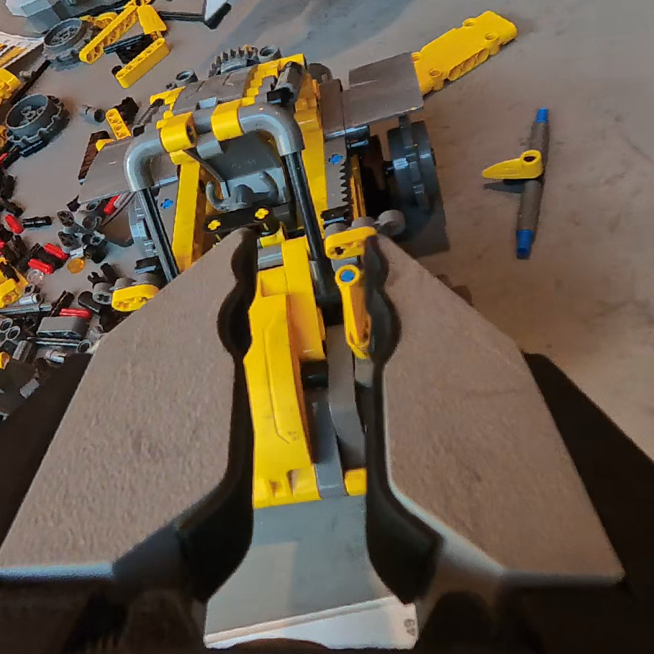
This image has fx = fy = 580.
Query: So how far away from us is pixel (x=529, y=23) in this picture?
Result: It's 278 mm away.
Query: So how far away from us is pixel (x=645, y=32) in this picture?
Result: It's 254 mm away.
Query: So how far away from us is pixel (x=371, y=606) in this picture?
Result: It's 177 mm away.
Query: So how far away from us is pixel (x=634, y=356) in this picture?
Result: It's 191 mm away.
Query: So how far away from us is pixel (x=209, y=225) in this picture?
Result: It's 183 mm away.
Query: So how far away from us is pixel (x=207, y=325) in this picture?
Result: It's 100 mm away.
